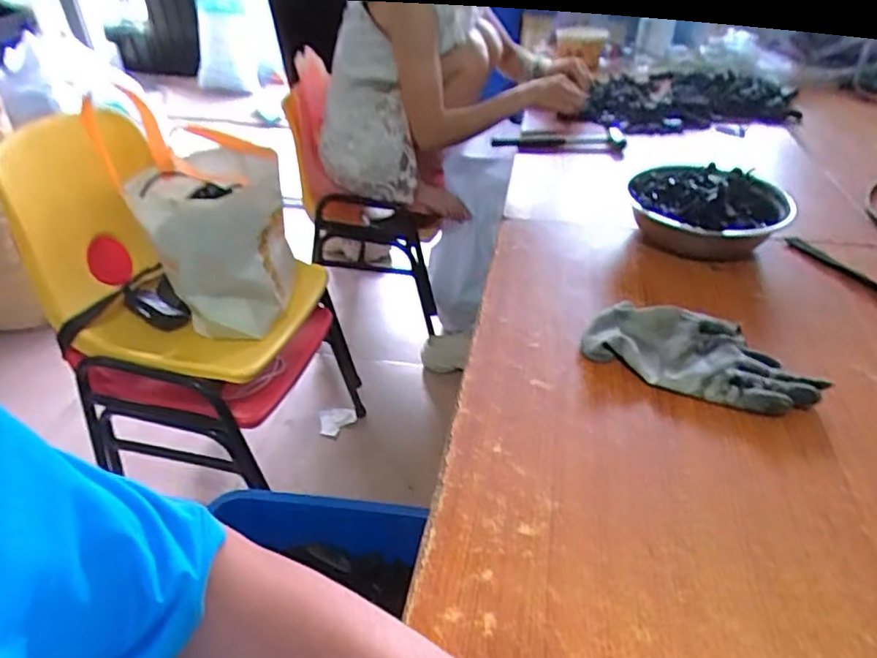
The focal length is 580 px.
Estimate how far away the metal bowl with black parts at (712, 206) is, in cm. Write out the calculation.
Edges: (632, 209), (797, 209)
Actual span ≈ 21.5 cm
Span in the image = 797 - 632 = 165 px
Distance = focal length × actual span / span in the image = 580 × 21.5 / 165 = 75.6 cm
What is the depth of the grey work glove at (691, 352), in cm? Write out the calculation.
Edges: (588, 325), (824, 390)
Actual span ≈ 23.4 cm
Span in the image = √((824 - 588)² + (390 - 325)²) = 245 px
Distance = focal length × actual span / span in the image = 580 × 23.4 / 245 = 55.4 cm
